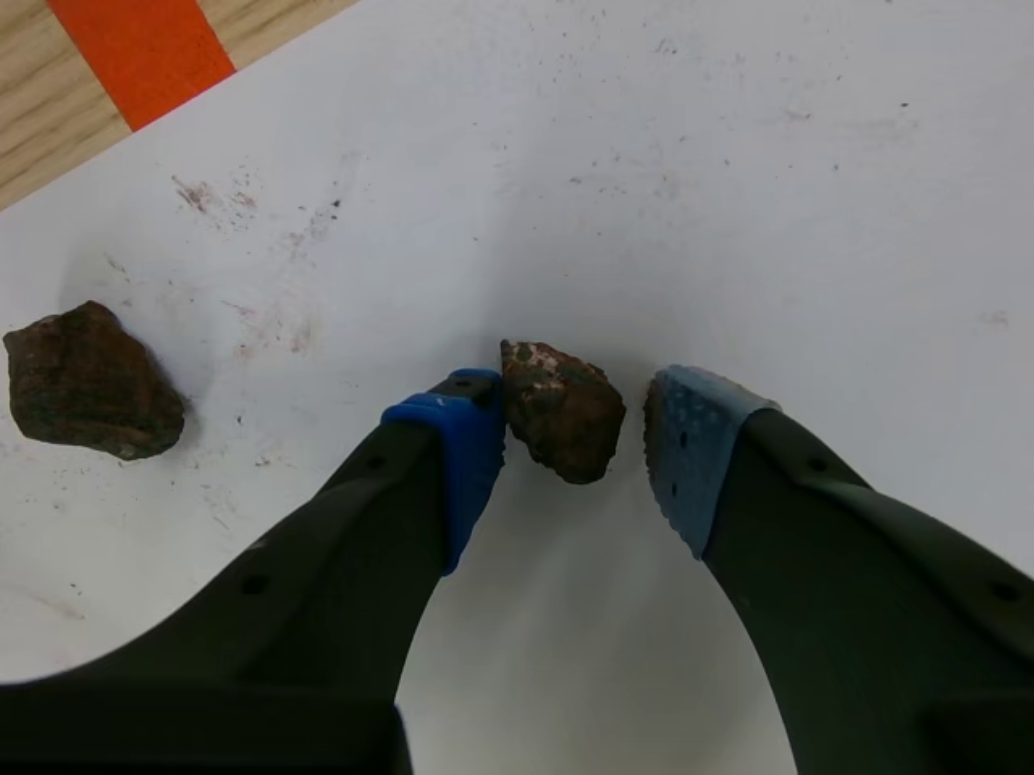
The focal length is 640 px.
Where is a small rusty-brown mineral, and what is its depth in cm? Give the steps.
Pixel: (88, 388)
Opposite edges: (62, 315), (113, 454)
Apparent size = sqrt((113 - 62)^2 + (454 - 315)^2) = 148 px
Actual size: about 2.5 cm
Distance = focal length * actual size / apparent size = 640 * 2.5 / 148 = 10.8 cm
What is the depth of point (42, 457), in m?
0.125
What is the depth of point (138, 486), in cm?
12.7
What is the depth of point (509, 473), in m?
0.126
